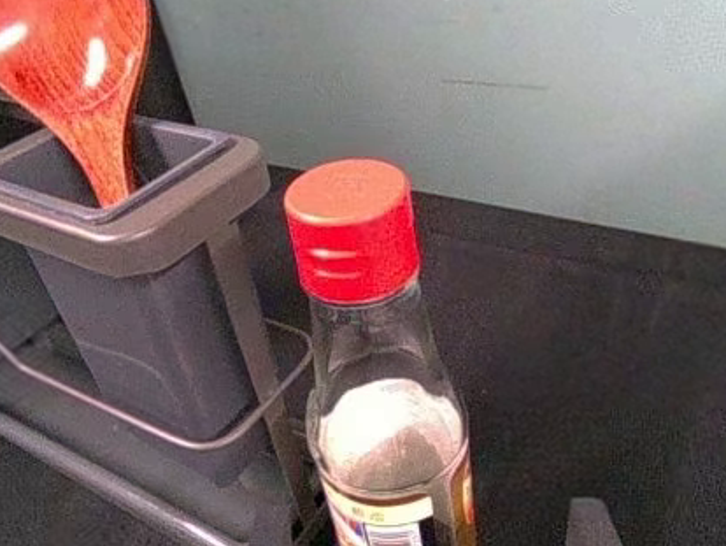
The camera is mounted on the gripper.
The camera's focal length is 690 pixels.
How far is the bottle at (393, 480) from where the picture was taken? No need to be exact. Looks like 19 cm.
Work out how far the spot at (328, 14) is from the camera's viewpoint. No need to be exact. It's 83 cm away.
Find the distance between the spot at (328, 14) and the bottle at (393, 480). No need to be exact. roughly 74 cm
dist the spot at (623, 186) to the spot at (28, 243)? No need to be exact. approx 69 cm
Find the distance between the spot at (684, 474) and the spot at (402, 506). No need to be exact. Approximately 15 cm.
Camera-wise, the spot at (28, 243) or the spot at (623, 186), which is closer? That would be the spot at (28, 243).
